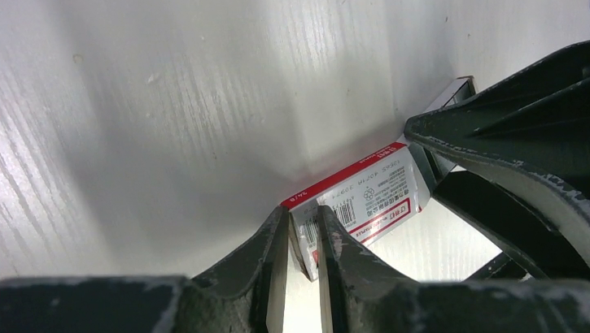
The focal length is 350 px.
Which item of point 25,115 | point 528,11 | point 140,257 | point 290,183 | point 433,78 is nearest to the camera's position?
point 25,115

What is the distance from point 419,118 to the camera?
16.8cm

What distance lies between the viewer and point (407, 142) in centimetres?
17.2

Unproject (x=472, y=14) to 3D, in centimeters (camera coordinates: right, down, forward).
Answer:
(9.5, -8.2, 18.5)

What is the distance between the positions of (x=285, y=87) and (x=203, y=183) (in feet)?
0.162

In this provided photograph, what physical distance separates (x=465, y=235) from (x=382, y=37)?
14.5 cm

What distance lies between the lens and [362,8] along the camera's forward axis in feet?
0.493

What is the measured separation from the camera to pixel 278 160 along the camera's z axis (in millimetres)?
146

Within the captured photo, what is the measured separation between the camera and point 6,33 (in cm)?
9.6

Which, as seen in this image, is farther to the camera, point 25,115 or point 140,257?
point 140,257

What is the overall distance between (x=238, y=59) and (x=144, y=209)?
0.207 ft

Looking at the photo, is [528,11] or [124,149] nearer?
[124,149]

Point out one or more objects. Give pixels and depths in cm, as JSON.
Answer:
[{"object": "white desk", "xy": [119, 94], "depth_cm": 11.3}]

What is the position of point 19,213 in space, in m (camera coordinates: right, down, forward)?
(-0.082, 0.014, 0.107)

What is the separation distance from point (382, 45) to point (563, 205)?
0.332 feet

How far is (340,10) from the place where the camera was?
0.145 meters

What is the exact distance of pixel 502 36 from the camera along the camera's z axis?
20.2 cm

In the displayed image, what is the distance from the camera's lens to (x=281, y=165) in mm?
147
